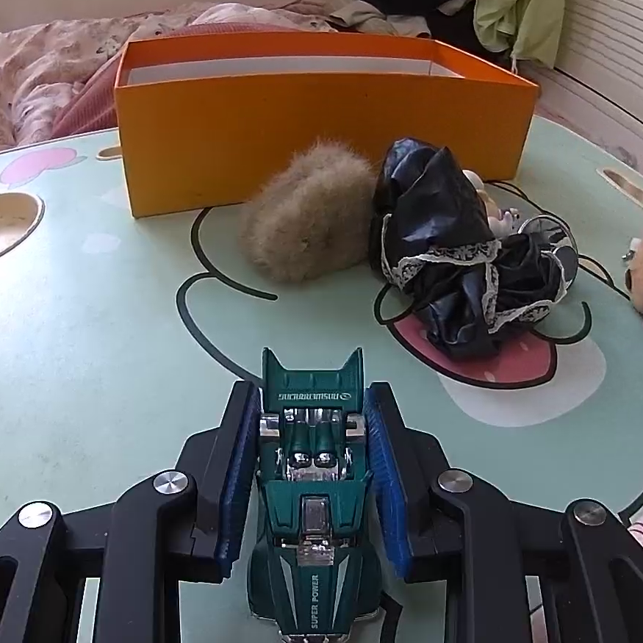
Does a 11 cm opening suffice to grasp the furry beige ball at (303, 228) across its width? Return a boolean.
True
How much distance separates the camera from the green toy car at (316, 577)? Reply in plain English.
8.0 cm.
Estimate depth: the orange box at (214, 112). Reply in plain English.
It's about 18.2 cm away.
